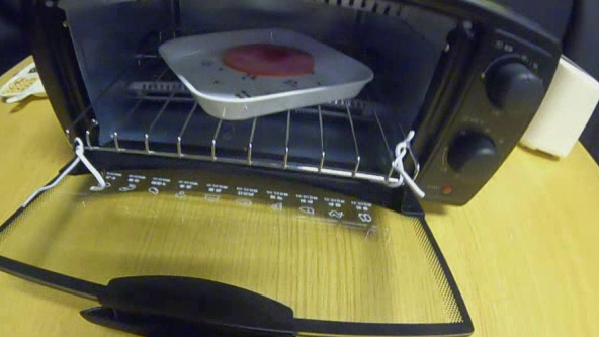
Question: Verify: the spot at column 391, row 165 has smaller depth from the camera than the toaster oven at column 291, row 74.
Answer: yes

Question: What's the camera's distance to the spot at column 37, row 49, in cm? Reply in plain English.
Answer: Along the camera's viewing axis, the spot at column 37, row 49 is 16.0 cm out.

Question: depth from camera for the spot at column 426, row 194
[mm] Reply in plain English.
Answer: Seen from the camera, the spot at column 426, row 194 lies at a depth of 248 mm.

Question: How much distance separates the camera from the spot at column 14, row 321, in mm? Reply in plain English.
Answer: Measured from the camera, the spot at column 14, row 321 is 133 mm away.

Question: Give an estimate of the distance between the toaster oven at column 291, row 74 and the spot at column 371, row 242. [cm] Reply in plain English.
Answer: Going straight from the toaster oven at column 291, row 74 to the spot at column 371, row 242 covers 15.6 cm.

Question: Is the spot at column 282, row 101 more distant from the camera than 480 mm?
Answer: no

